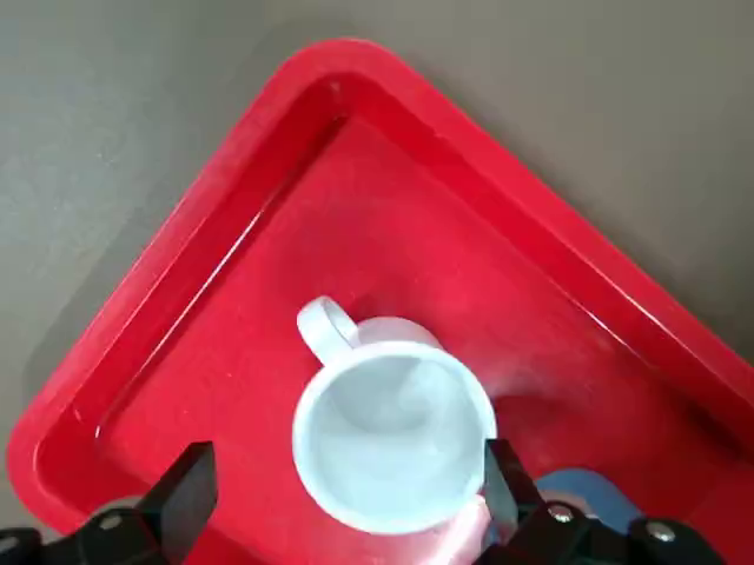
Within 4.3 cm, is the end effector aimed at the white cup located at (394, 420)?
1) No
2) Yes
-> 2
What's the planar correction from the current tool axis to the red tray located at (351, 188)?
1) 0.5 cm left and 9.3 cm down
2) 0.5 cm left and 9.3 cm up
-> 2
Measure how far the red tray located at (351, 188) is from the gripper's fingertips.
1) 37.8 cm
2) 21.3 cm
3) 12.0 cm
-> 3
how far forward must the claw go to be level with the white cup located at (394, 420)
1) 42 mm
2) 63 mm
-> 2
